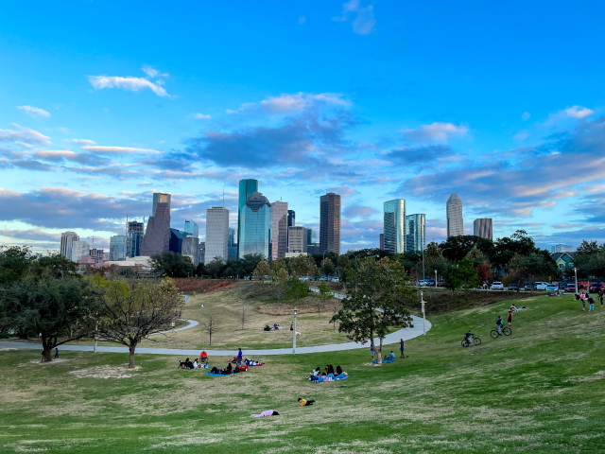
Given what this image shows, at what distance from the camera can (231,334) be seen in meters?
56.6

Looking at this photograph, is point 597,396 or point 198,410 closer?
point 597,396

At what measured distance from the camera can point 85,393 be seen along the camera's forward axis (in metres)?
25.6

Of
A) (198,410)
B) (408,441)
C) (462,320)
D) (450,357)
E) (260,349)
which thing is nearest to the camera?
(408,441)

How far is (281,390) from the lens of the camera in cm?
2500

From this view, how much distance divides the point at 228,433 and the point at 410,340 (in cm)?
3397

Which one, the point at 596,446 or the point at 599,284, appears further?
the point at 599,284

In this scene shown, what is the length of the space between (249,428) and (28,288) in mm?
31548

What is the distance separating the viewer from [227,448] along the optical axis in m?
11.7

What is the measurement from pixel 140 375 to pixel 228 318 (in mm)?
48857

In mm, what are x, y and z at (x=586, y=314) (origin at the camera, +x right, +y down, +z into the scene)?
(25389, 7815, 35500)

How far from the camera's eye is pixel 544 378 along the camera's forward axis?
1880cm

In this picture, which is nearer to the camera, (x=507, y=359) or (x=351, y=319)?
(x=507, y=359)

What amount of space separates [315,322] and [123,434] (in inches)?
1960

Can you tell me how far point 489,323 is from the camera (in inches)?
1854

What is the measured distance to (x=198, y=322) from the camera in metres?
77.1

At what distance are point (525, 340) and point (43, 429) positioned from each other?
31.2 m

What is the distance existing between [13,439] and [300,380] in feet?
57.4

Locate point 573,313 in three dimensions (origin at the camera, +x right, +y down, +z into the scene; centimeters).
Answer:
(2606, 832, 3822)

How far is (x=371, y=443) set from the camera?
11789 mm

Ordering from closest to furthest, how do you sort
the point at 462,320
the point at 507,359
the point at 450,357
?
the point at 507,359 → the point at 450,357 → the point at 462,320

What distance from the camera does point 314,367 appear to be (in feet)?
104

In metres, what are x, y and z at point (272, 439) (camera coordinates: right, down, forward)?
(-0.96, 6.82, 12.77)
